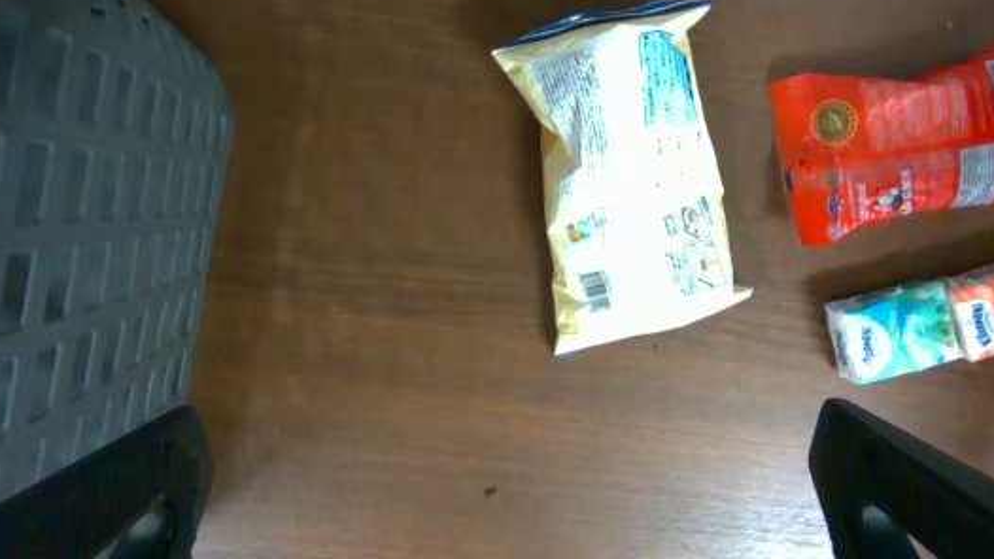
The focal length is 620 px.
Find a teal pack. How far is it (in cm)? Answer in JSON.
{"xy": [889, 323], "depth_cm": 39.7}
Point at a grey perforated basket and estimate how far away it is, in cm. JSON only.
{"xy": [70, 114], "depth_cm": 21.3}
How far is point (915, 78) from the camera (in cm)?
42.6
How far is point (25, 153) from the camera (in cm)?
19.1
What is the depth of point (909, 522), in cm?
7.3
